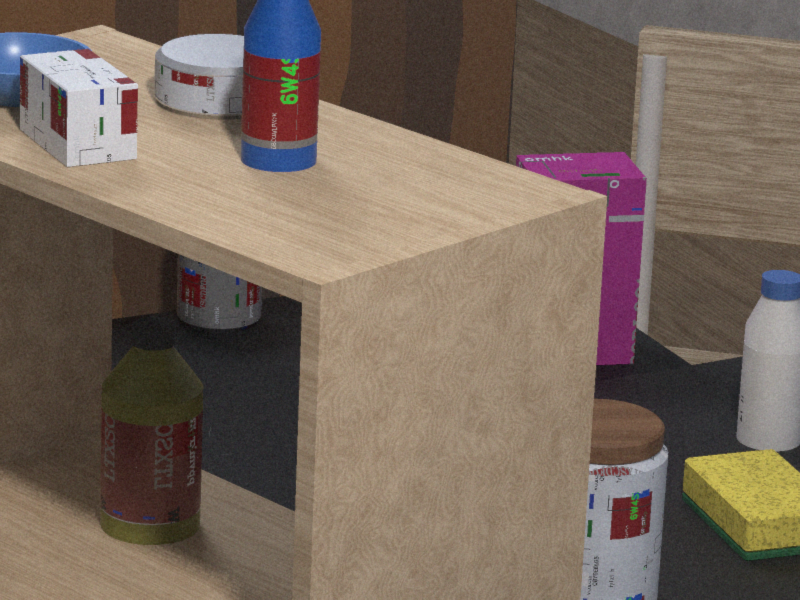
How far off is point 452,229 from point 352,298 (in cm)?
10.5

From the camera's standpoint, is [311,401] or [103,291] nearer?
[311,401]

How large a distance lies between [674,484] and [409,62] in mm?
561

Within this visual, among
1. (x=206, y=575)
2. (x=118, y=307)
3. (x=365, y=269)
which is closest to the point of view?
(x=365, y=269)

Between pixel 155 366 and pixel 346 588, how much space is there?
0.32 m

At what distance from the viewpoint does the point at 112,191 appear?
2.09 meters

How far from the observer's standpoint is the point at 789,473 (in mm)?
2443

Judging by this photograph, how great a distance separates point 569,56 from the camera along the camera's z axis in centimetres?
682.0

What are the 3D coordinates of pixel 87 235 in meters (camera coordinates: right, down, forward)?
(-0.222, -0.046, 2.447)

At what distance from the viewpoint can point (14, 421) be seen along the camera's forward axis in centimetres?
244.6

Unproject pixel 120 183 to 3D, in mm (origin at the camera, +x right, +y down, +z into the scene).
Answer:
(-171, -71, 2103)

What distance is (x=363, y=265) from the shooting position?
1.98 metres

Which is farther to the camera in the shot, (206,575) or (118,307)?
(118,307)

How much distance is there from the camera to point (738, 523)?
2383 millimetres

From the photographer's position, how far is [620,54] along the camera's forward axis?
684.8 centimetres

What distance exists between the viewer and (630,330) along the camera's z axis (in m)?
2.71

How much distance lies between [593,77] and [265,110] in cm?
460.4
